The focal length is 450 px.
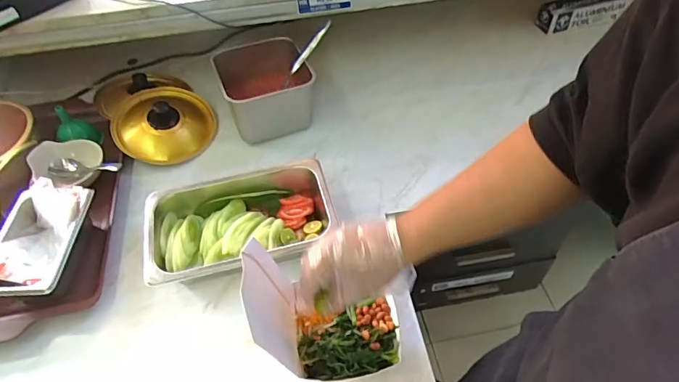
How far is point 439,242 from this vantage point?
448 millimetres

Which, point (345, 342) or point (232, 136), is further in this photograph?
point (232, 136)

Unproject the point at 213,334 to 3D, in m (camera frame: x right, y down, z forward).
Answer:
(-0.165, 0.187, 0.593)

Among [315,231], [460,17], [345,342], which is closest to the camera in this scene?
[345,342]

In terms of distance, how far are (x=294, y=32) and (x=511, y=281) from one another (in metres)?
0.752

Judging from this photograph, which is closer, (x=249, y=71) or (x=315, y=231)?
(x=315, y=231)

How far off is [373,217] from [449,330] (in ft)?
2.472

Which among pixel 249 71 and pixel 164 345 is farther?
pixel 249 71

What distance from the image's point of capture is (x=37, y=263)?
1.977 ft

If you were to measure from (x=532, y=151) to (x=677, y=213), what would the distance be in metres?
0.220

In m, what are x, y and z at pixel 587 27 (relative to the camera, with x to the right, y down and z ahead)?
(0.558, -0.366, 1.018)

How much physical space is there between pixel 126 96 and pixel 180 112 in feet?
0.350

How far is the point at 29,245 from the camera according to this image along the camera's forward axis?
62.9 centimetres

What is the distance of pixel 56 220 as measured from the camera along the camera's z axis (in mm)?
634

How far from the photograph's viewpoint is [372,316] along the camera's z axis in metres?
0.569

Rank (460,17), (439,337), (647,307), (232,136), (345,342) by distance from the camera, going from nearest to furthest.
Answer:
(647,307) < (345,342) < (232,136) < (460,17) < (439,337)

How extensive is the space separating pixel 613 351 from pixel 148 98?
806 mm

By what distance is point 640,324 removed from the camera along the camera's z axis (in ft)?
0.745

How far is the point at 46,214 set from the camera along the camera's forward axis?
0.638 meters

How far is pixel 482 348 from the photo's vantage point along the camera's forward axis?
52.53 inches

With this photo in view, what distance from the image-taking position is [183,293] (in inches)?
24.71

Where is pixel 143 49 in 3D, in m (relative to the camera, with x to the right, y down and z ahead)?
(-0.409, -0.297, 0.949)

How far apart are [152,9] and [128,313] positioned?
46.3 centimetres
